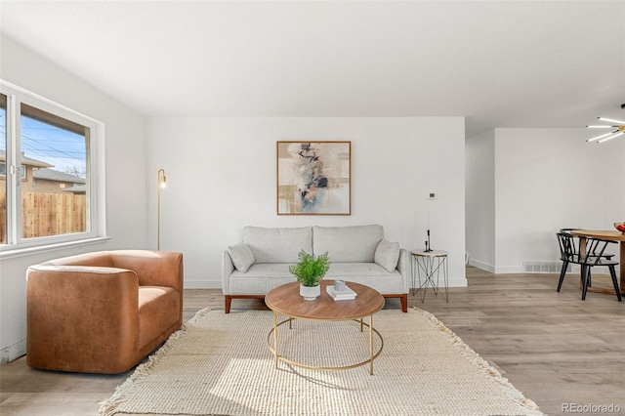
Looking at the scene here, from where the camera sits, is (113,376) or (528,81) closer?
(113,376)

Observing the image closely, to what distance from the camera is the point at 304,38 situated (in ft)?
7.16

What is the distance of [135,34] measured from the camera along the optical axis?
2.13 m

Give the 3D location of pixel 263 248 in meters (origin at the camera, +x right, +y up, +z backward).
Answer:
(-0.63, -0.52, -3.79)

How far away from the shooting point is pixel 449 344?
2.44 metres

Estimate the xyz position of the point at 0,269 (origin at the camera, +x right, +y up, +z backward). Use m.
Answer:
(-2.30, -0.45, -2.18)

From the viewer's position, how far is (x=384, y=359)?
86.5 inches

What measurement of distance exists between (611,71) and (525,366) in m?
2.82

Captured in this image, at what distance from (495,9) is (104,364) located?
343cm

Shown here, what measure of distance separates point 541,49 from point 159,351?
12.6ft

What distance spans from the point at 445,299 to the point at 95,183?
4353 millimetres

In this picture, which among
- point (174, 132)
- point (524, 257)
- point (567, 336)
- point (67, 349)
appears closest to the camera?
point (67, 349)

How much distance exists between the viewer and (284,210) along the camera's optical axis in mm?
4215

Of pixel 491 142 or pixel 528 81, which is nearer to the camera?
pixel 528 81

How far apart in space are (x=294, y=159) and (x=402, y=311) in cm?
240

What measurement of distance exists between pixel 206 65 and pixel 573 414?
11.6 feet

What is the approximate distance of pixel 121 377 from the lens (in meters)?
2.01

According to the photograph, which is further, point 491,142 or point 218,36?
point 491,142

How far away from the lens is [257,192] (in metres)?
4.23

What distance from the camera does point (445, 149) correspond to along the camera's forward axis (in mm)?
4246

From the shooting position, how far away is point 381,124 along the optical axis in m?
4.23

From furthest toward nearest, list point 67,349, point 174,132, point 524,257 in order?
point 524,257, point 174,132, point 67,349

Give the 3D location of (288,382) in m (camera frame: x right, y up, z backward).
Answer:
(-0.16, -1.13, -1.92)
